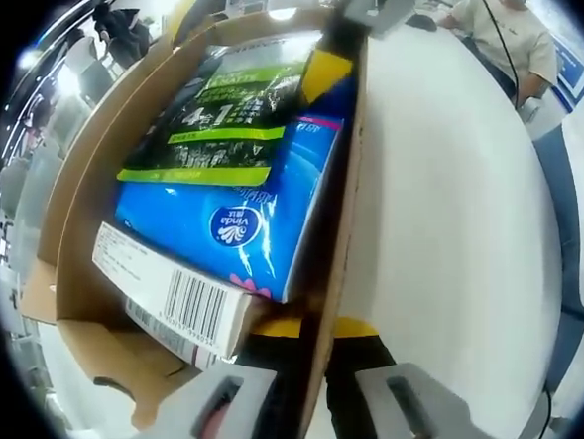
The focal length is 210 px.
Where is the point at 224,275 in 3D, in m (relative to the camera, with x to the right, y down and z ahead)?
(-0.026, 0.021, 0.076)

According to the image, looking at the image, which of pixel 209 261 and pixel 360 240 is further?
pixel 360 240

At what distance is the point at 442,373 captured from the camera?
8.3cm

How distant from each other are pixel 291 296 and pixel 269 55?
0.16 meters

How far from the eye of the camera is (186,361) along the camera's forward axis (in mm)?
91

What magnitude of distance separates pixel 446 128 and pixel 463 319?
168 millimetres

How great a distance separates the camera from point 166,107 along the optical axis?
0.13m

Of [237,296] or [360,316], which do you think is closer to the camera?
[237,296]

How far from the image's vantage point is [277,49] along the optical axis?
4.90 inches

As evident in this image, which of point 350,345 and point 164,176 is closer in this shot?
point 350,345

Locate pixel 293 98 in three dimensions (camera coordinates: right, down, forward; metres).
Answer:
(0.000, -0.065, 0.100)

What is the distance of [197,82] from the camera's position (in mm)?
131

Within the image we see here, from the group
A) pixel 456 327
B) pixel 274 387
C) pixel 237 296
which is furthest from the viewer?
pixel 456 327

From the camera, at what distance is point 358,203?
0.13 meters

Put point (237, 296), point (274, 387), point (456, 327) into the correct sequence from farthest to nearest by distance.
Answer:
point (456, 327), point (237, 296), point (274, 387)

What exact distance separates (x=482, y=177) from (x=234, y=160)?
195 millimetres

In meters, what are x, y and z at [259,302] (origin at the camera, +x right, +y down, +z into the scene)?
(-0.013, 0.032, 0.077)

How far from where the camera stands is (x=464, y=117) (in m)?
0.15

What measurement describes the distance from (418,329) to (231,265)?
0.12m

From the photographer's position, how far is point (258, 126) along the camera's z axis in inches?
3.67

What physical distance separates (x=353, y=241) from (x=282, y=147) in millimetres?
72

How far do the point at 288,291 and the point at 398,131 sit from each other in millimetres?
156

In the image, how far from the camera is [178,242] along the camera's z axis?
84 mm
